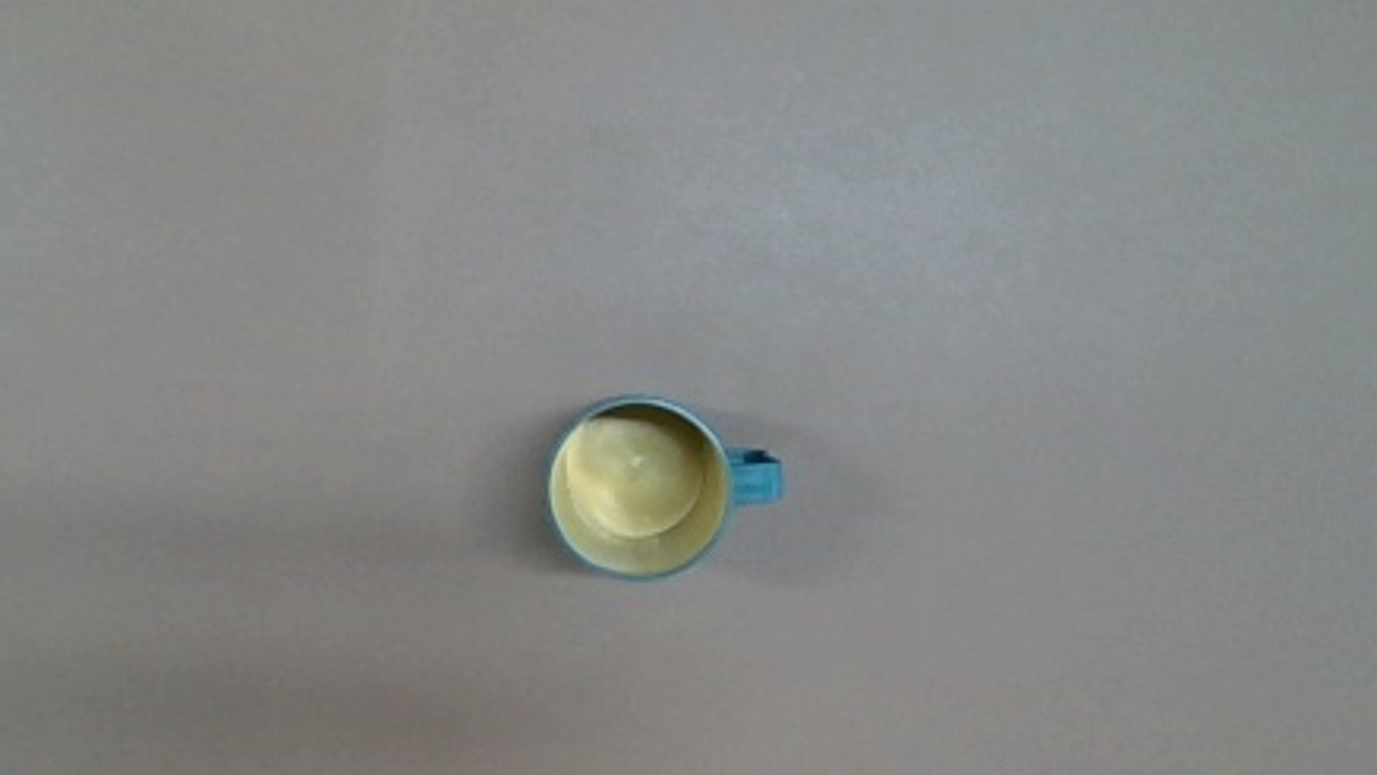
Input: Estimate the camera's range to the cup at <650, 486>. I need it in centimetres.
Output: 62.5 centimetres
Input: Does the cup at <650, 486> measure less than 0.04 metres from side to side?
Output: no
